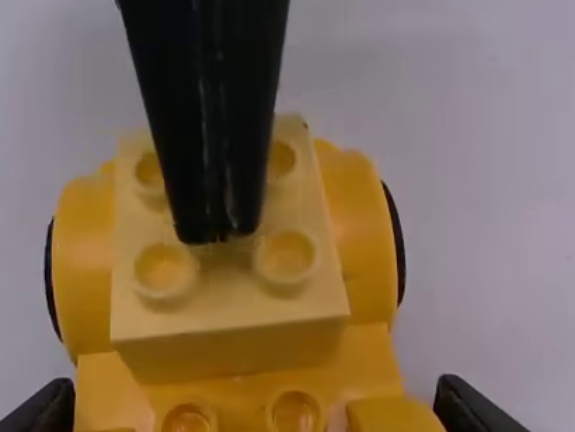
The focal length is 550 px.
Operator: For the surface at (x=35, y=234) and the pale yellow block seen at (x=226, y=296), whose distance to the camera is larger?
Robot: the surface at (x=35, y=234)
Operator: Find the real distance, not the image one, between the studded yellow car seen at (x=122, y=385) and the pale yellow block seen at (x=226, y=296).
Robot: 2.6 cm
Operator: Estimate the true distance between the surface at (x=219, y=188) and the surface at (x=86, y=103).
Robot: 9.1 cm
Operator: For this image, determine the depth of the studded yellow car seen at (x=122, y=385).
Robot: 8.6 cm
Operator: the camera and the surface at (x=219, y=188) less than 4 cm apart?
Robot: no
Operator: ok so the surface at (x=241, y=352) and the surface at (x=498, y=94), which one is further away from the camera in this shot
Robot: the surface at (x=498, y=94)
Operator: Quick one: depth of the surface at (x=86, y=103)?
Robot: 14.3 cm
